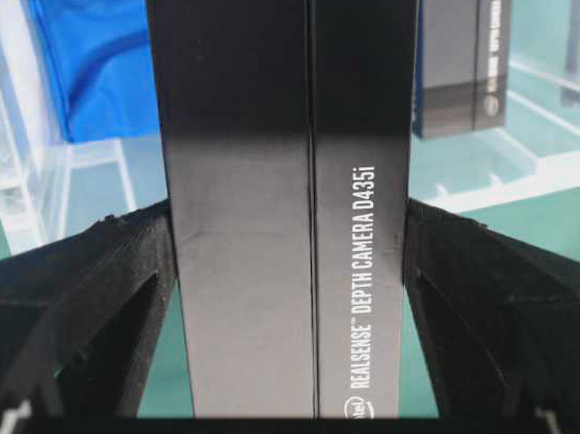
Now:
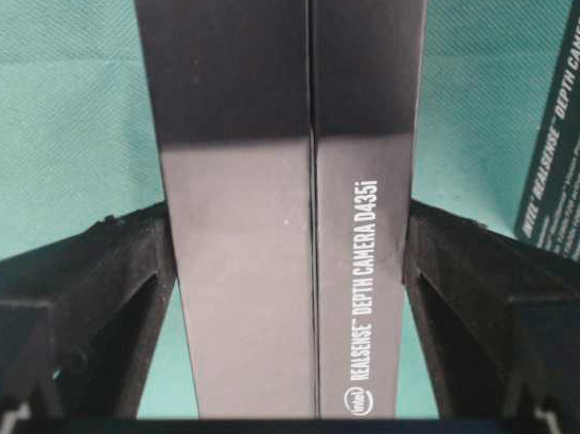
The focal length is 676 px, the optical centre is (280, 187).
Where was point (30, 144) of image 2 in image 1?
hidden
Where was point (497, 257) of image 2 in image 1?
on the gripper
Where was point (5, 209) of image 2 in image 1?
out of view
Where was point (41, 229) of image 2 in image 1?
hidden
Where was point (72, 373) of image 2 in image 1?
on the gripper
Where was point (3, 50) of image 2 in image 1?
out of view
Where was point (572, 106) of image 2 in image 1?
hidden
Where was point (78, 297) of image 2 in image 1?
on the gripper
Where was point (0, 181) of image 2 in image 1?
out of view
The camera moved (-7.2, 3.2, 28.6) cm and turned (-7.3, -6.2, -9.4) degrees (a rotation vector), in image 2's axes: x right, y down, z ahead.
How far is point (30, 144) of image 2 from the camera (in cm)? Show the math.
In image 1: hidden, so can't triangulate
Estimated depth ~ 22.1 cm
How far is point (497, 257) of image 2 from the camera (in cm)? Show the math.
In image 1: it moves with the camera, so can't triangulate
Estimated depth ~ 11.2 cm
